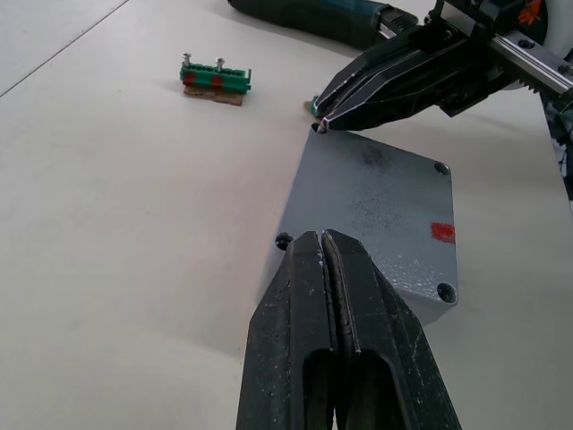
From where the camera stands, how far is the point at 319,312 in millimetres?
63

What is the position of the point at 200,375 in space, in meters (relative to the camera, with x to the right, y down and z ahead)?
(-0.036, 0.067, 0.146)

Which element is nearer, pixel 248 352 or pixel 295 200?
pixel 248 352

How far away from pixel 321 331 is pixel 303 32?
0.33m

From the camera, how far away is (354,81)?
163mm

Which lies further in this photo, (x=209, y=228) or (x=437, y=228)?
(x=209, y=228)

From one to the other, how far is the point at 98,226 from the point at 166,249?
3.6cm

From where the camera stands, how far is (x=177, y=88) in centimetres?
25.1

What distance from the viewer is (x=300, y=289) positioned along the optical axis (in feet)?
0.22

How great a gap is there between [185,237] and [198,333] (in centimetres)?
5.0

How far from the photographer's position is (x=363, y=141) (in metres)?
0.16

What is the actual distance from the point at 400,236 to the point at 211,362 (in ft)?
0.31

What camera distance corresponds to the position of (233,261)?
17.9 centimetres

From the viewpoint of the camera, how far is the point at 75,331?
0.15m

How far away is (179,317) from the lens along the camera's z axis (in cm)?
15.8

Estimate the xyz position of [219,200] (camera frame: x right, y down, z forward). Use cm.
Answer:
(-3.8, -0.8, 20.0)

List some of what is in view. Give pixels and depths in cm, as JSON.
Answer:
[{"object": "green terminal block", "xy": [215, 79], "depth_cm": 24.2}]

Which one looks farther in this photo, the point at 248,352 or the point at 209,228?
the point at 209,228
